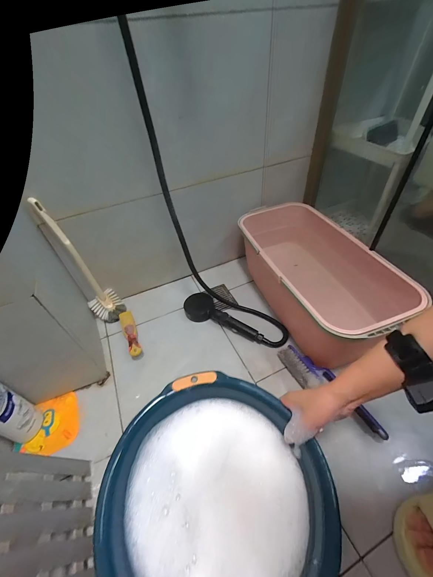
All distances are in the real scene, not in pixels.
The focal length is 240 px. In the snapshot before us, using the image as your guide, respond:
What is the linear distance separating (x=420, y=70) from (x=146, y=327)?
1056mm

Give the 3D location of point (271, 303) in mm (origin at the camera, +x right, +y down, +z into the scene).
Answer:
(163, 44, 720)

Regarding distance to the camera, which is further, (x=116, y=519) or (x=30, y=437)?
(x=30, y=437)

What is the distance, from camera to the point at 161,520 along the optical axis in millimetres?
359

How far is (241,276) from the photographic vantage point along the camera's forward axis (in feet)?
2.719

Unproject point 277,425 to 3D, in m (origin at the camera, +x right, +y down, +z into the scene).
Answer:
(0.108, 0.241, 0.428)

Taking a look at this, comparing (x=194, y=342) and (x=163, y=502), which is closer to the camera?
(x=163, y=502)

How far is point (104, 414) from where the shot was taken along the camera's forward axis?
54.1 centimetres

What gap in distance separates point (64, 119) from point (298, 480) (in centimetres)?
84.8

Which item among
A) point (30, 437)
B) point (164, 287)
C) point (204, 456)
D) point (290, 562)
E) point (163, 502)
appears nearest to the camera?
point (290, 562)

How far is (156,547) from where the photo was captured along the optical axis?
0.340 meters

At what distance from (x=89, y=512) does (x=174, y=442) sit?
0.181 metres

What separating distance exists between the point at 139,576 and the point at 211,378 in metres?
0.268

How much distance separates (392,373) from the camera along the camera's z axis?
1.086 feet

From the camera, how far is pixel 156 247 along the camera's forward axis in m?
0.747

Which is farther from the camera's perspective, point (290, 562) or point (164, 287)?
point (164, 287)

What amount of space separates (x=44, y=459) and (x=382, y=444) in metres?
0.603

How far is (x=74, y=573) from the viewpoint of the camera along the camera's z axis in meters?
0.352

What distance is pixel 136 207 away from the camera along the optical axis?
65.0 centimetres

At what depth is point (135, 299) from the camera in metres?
0.824

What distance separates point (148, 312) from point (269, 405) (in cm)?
53.7

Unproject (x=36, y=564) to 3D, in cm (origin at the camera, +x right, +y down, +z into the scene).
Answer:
(-23.5, 36.0, 31.7)

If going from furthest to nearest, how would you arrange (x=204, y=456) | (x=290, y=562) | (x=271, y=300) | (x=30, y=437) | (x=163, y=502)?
(x=271, y=300)
(x=30, y=437)
(x=204, y=456)
(x=163, y=502)
(x=290, y=562)
